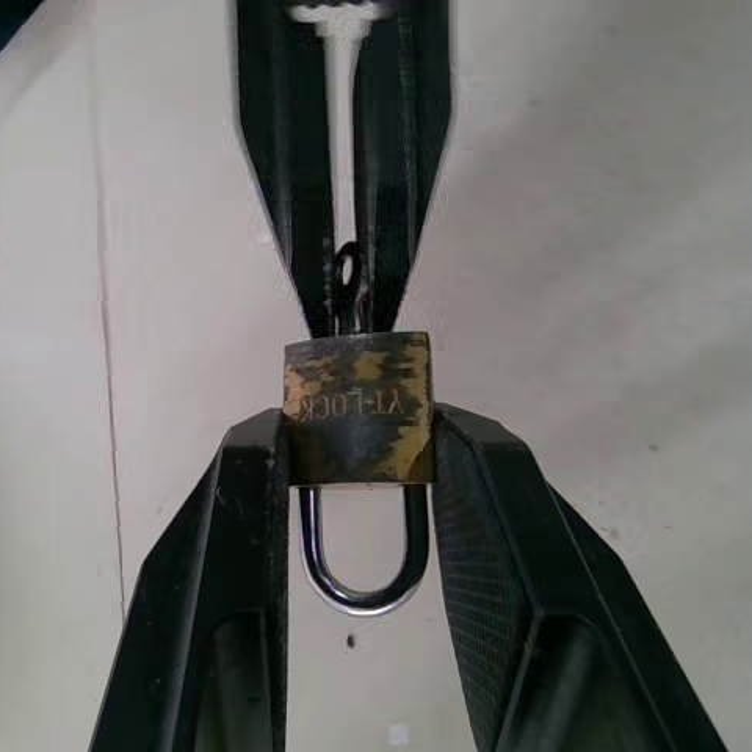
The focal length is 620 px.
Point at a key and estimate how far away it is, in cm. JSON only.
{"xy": [345, 282], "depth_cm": 10.6}
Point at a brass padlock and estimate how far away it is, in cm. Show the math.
Pixel: (357, 408)
Endpoints: (282, 411), (431, 408)
Size in pixels = sqrt((431 - 282)^2 + (411 - 408)^2) = 149 px
True size: about 2.3 cm
Depth = focal length * true size / size in pixels = 620 * 2.3 / 149 = 9.6 cm
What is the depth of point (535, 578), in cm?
6.0
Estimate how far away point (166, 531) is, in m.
0.07
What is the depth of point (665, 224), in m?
0.16
